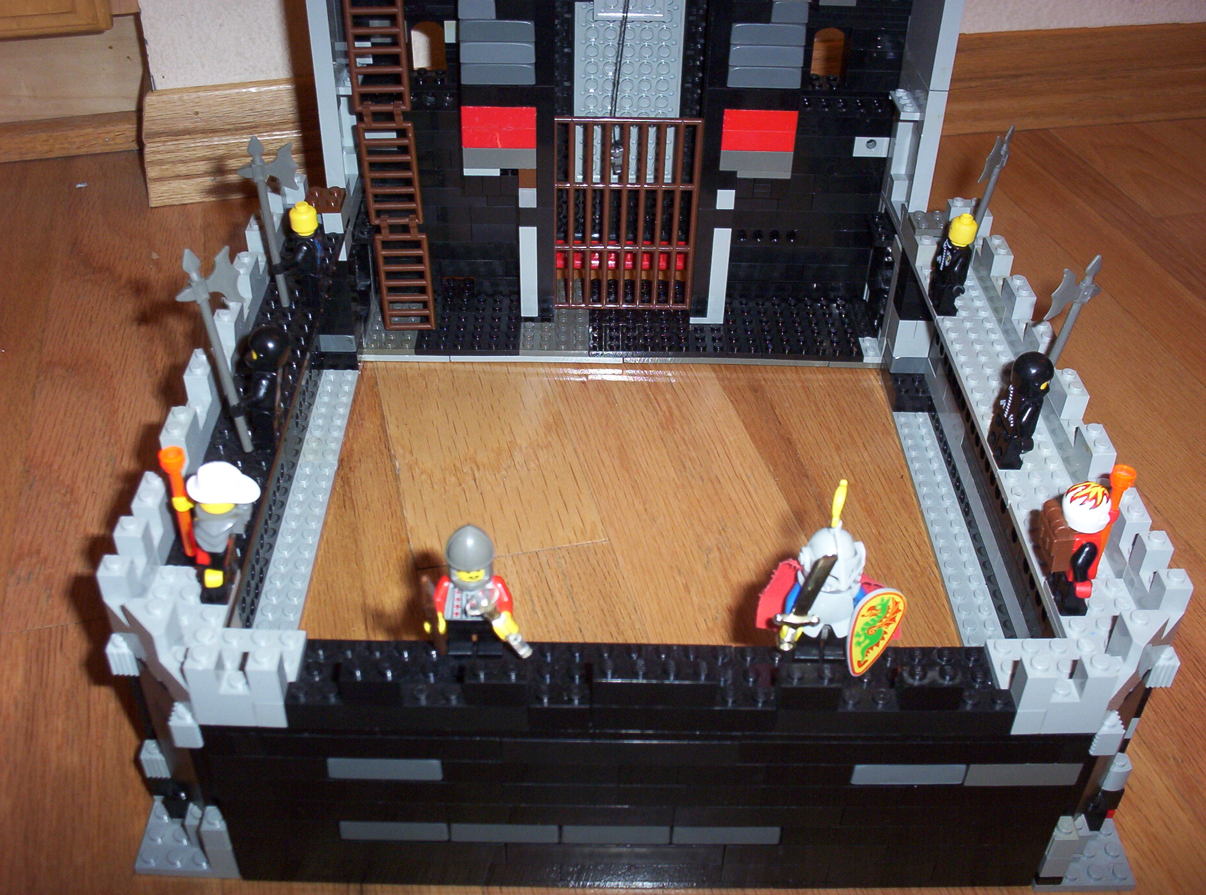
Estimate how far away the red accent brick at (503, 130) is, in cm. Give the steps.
Edge pixels: (461, 127), (536, 127)
Physical size ≈ 3.2 cm
Size in the image = 536 − 461 = 75 px
Focal length ≈ 1250 px
Depth = focal length × physical size ÷ size in the image = 1250 × 3.2 ÷ 75 = 53.3 cm
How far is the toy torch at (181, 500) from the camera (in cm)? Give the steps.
Edge pixels: (170, 445), (200, 565)
Physical size ≈ 3.6 cm
Size in the image = √((200 − 170)² + (565 − 445)²) = 124 px
Depth = focal length × physical size ÷ size in the image = 1250 × 3.6 ÷ 124 = 36.3 cm
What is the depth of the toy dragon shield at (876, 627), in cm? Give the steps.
Edge pixels: (897, 590), (851, 674)
Physical size ≈ 2.5 cm
Size in the image = √((897 − 851)² + (674 − 590)²) = 96 px
Depth = focal length × physical size ÷ size in the image = 1250 × 2.5 ÷ 96 = 32.6 cm
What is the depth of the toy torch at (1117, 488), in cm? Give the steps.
Edge pixels: (1135, 471), (1102, 543)
Physical size ≈ 2.3 cm
Size in the image = √((1135 − 1102)² + (543 − 471)²) = 79 px
Depth = focal length × physical size ÷ size in the image = 1250 × 2.3 ÷ 79 = 36.4 cm
